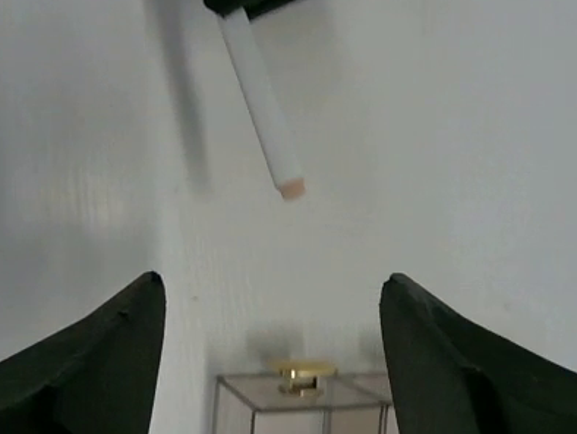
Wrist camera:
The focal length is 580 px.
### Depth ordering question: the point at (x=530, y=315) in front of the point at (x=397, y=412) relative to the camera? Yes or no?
No.

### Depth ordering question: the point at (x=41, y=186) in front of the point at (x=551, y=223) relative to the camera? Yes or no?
Yes.

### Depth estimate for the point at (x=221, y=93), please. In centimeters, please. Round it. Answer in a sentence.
Looking through the camera, the point at (x=221, y=93) is about 34 cm away.

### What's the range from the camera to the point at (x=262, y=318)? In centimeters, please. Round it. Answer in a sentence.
Relative to the camera, the point at (x=262, y=318) sits at a depth of 35 cm.

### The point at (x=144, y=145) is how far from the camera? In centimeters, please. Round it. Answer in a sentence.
The point at (x=144, y=145) sits 32 cm from the camera.

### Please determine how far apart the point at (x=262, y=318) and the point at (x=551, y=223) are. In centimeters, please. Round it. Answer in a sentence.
Going straight from the point at (x=262, y=318) to the point at (x=551, y=223) covers 25 cm.

